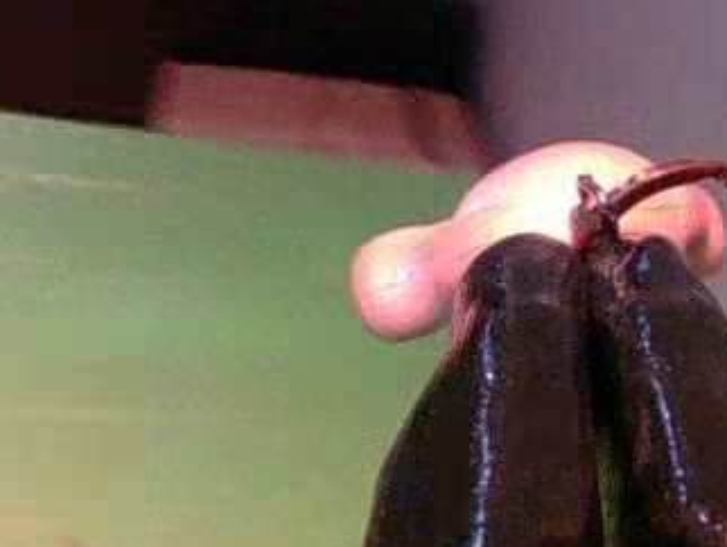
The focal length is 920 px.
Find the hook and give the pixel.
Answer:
(518, 222)

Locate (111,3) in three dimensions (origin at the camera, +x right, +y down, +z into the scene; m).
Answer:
(-0.237, -0.258, 0.902)

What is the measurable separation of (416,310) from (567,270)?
4.2cm

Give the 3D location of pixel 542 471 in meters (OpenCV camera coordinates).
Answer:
(0.012, 0.014, 0.063)

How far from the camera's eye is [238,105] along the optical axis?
0.87m

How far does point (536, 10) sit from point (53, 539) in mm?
625

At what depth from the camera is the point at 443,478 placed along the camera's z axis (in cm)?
6.4

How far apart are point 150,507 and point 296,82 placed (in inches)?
23.95

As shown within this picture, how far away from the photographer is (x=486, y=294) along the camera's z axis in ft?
0.27

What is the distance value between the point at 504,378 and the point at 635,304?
0.053 ft

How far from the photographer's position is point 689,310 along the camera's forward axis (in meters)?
0.07

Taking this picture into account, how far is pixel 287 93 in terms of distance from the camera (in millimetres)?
906

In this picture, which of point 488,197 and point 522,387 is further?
point 488,197

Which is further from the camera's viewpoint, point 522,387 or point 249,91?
point 249,91

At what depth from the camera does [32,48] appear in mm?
931

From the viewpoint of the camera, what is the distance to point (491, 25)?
926mm

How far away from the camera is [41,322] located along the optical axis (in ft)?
1.53
